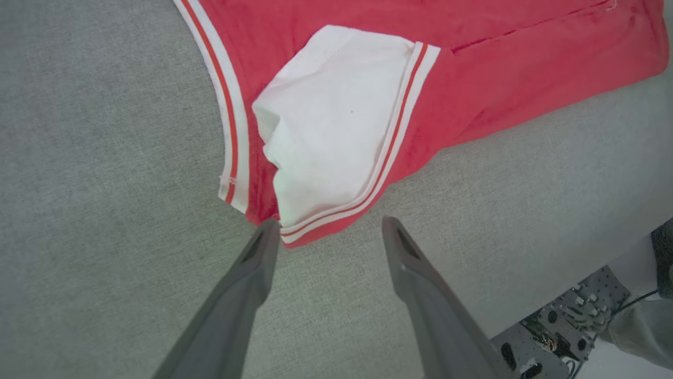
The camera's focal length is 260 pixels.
**Question:** Is pixel x=336, y=115 more than 70 millimeters from where the picture was taken? Answer yes or no.
**Answer:** Yes

**Question:** Measure how far pixel x=409, y=181 and pixel x=297, y=158 are from each other. Use millimeters.
**Answer:** ~91 millimeters

**Question:** How much is the distance from pixel x=574, y=188 to pixel x=336, y=115? Use millimeters.
**Answer:** ~229 millimeters

**Question:** What's the distance from my viewpoint to pixel x=297, y=158? Use millimeters.
**Answer:** ~157 millimeters

**Question:** Which is further off, pixel x=382, y=47 or pixel x=595, y=265?
**Answer:** Pixel x=595, y=265

**Question:** depth of pixel x=409, y=181
Use millimeters.
**Answer:** ~197 millimeters

**Question:** Pixel x=544, y=265 — depth? Use millimeters.
**Answer:** ~221 millimeters

